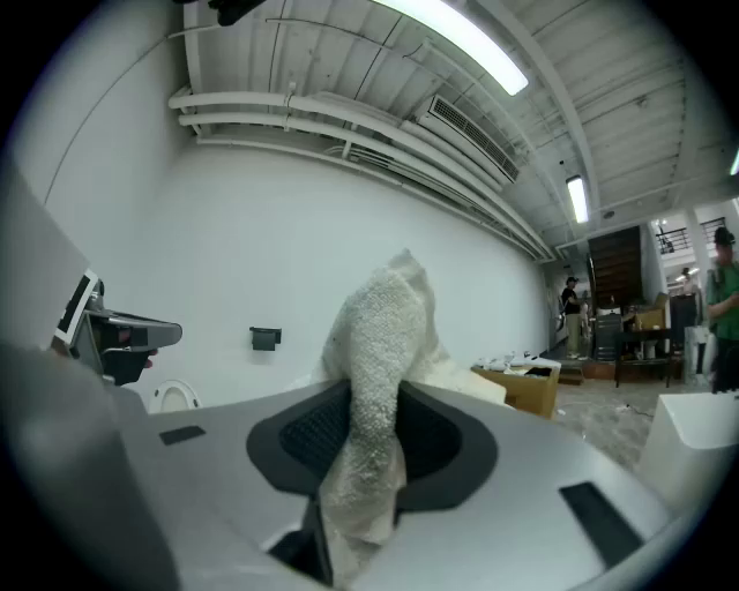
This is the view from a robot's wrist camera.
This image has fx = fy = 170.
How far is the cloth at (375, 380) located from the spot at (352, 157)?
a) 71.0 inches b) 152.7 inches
a) 71.0 inches

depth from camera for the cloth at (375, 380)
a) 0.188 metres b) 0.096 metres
b) 0.096 metres

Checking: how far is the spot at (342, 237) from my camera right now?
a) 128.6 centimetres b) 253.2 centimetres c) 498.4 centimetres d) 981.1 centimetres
a) 128.6 centimetres

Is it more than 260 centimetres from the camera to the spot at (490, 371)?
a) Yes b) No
b) No

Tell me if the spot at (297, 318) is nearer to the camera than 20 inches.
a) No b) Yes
a) No

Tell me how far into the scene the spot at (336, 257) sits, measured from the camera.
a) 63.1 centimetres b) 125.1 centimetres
b) 125.1 centimetres

